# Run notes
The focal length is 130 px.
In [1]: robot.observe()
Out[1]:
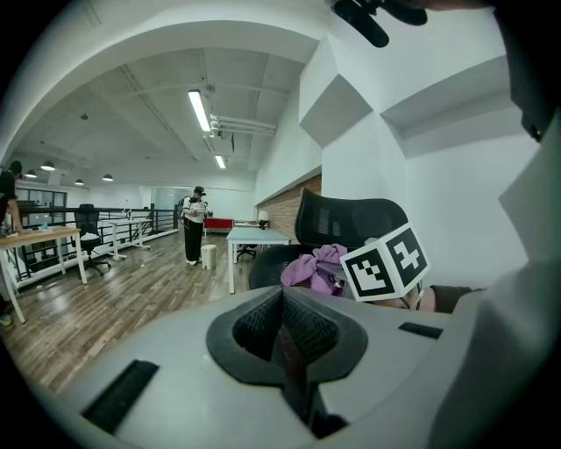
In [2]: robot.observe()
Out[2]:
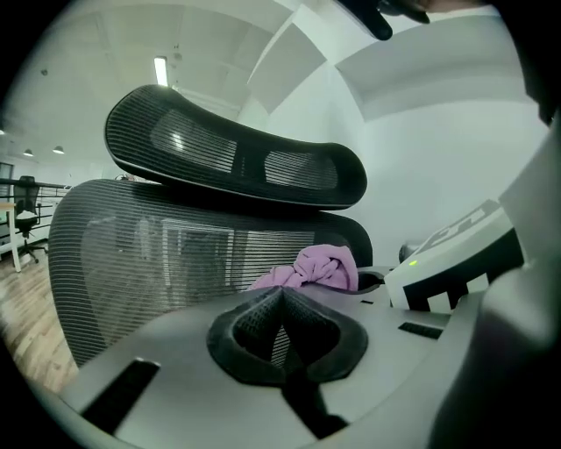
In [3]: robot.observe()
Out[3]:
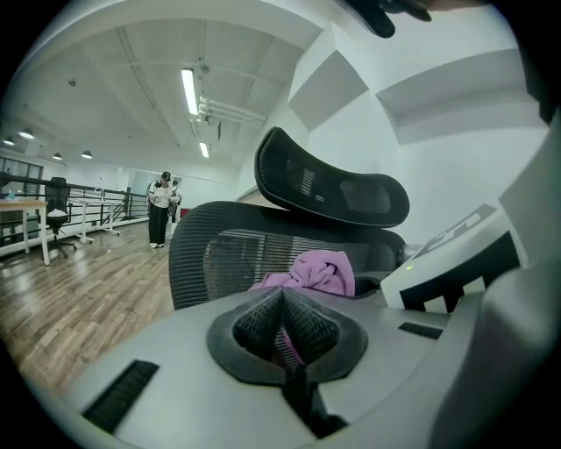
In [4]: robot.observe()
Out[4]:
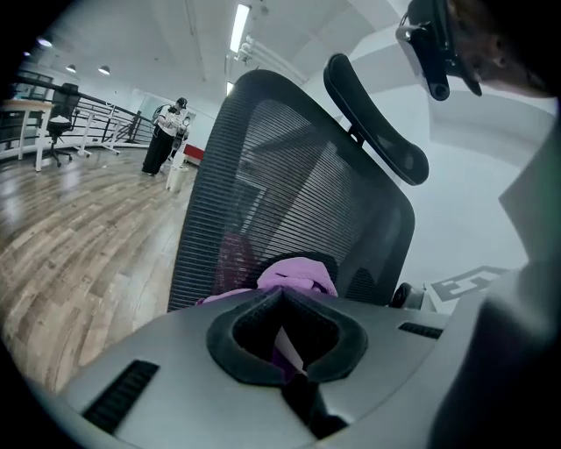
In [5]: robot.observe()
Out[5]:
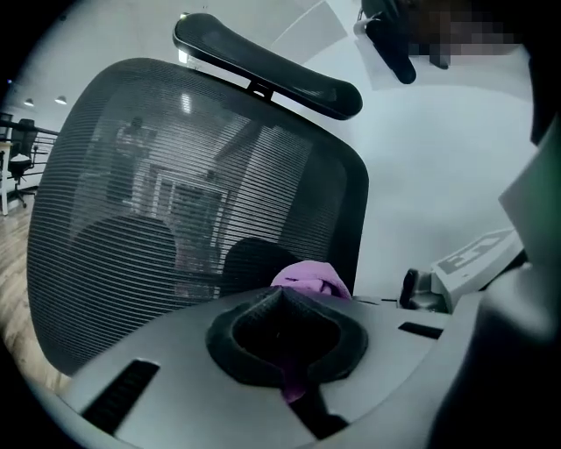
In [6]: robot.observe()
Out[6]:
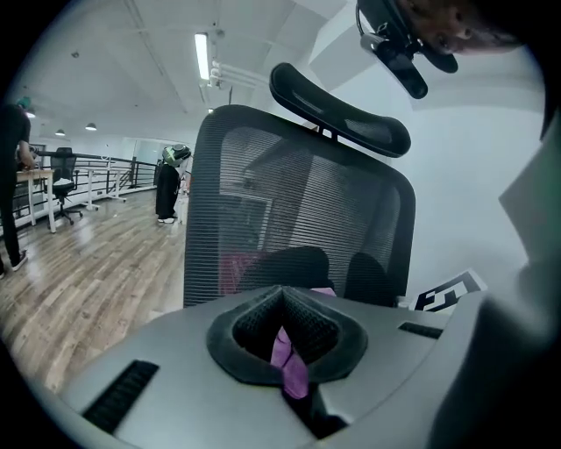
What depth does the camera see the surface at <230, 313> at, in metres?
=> 0.063 metres.
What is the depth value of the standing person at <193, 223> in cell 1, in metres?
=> 2.217 metres from the camera.
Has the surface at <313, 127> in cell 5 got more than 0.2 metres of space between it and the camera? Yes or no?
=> yes
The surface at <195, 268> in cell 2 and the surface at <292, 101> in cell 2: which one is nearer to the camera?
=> The nearer one is the surface at <195, 268> in cell 2.
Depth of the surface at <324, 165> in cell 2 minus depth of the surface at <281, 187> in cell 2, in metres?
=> By about 0.030 metres.
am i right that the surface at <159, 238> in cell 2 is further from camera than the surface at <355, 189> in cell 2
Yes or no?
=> no
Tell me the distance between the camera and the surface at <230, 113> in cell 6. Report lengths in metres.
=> Approximately 0.177 metres.
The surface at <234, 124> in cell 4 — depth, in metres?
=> It's 0.130 metres away.
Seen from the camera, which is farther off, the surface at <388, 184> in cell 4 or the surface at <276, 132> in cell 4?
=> The surface at <388, 184> in cell 4 is further.
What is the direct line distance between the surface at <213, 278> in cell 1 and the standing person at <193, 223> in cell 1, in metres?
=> It comes to 1.094 metres.
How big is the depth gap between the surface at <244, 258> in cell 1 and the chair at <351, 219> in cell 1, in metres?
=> 2.648 metres, approximately.
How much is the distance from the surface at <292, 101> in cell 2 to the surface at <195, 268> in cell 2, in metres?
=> Around 0.641 metres.
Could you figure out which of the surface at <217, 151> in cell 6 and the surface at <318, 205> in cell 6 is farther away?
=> Probably the surface at <318, 205> in cell 6.
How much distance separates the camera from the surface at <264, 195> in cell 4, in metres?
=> Roughly 0.151 metres.
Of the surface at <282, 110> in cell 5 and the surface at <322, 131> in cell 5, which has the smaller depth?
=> It looks like the surface at <282, 110> in cell 5 is nearer.
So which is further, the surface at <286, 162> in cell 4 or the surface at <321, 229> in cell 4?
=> The surface at <321, 229> in cell 4 is the more distant one.
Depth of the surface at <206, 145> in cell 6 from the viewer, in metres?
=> The surface at <206, 145> in cell 6 sits about 0.161 metres away.
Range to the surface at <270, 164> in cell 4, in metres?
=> 0.154 metres, roughly.
